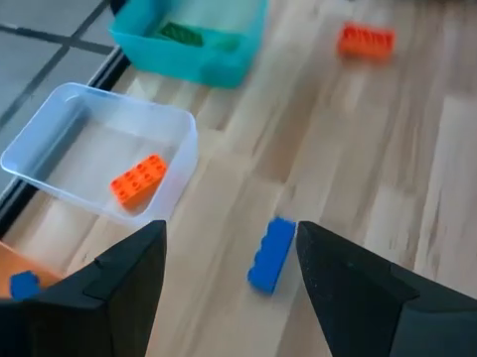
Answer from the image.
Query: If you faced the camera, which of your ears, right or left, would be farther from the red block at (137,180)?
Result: left
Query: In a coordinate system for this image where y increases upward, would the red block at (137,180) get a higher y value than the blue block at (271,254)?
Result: yes
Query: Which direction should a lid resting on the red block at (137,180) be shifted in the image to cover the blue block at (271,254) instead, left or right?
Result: right
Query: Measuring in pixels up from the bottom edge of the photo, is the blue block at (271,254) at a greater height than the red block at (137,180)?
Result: no
